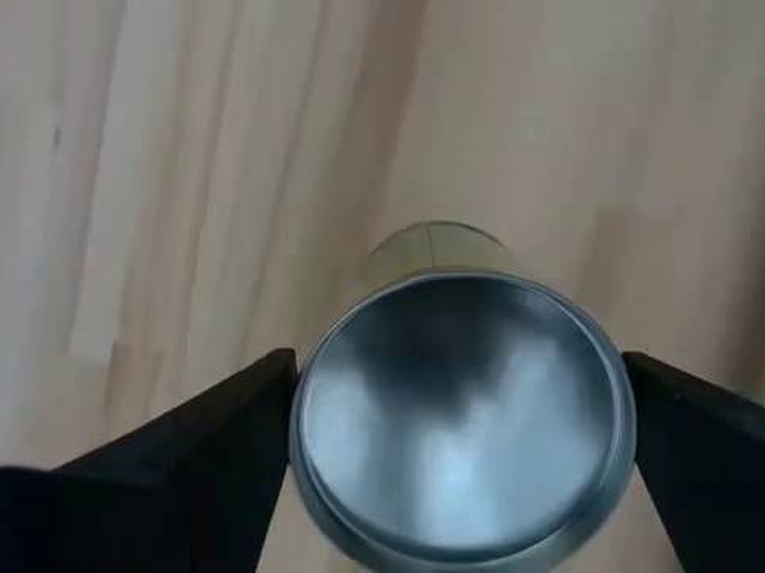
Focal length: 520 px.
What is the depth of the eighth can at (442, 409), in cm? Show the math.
Real size ~ 6.7 cm
Edge pixels: (321, 339), (612, 508)
Apparent size = sqrt((612 - 321)**2 + (508 - 339)**2) = 337 px
Distance from the camera = focal length * real size / apparent size = 520 * 6.7 / 337 = 10.3 cm
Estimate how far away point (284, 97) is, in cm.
24.8
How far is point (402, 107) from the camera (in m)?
0.250
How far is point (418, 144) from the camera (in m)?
0.252
